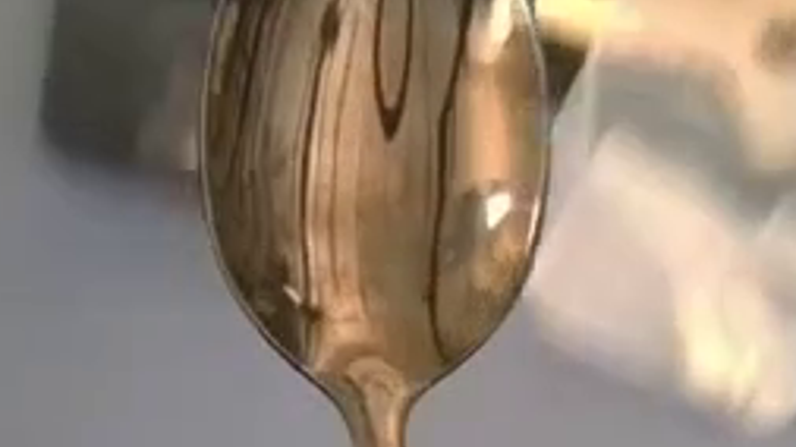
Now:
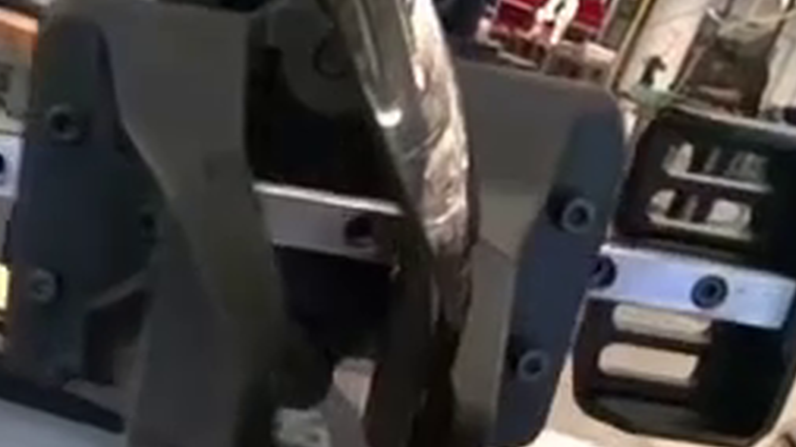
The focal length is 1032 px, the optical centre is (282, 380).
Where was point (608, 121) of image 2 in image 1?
moved
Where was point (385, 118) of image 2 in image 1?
out of view
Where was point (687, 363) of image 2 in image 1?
out of view
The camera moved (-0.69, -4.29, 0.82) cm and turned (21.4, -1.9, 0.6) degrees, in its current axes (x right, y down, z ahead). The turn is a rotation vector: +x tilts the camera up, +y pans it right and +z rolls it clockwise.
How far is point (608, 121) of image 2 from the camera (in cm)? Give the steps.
Same point in image 1: it moved, so can't triangulate
Estimated depth: about 14.8 cm
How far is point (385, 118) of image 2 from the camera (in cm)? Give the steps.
Same point in image 1: out of view, so can't triangulate
Estimated depth: about 9.5 cm
